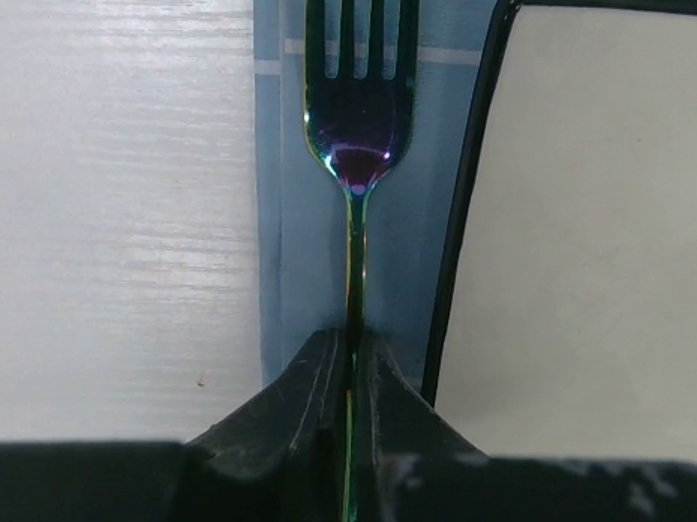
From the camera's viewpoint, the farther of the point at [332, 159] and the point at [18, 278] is the point at [18, 278].
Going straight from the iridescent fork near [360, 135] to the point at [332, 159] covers 0.8 centimetres.
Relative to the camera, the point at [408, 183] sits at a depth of 13.6 centimetres.
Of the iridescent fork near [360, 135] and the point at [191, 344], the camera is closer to the iridescent fork near [360, 135].
